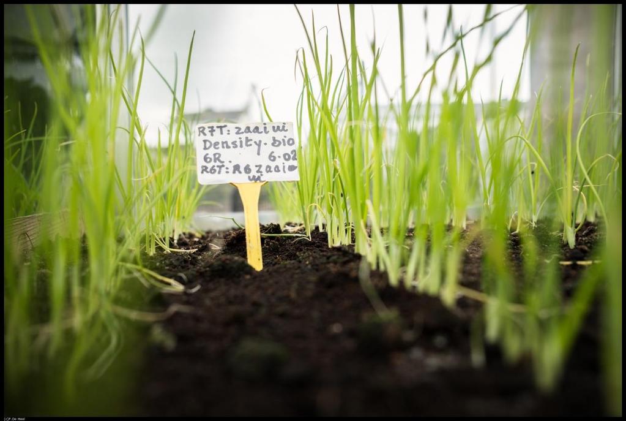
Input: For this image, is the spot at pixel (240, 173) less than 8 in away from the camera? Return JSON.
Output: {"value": false}
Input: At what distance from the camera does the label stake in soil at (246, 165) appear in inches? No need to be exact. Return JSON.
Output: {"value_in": 13}
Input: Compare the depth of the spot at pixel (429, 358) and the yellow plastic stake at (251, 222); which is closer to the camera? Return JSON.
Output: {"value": "spot at pixel (429, 358)"}
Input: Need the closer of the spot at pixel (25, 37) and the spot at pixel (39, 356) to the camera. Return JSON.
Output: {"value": "spot at pixel (39, 356)"}
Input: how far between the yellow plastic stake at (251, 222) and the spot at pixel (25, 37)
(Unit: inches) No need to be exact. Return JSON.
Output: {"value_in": 9}
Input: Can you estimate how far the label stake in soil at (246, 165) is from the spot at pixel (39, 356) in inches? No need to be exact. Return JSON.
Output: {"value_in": 6}
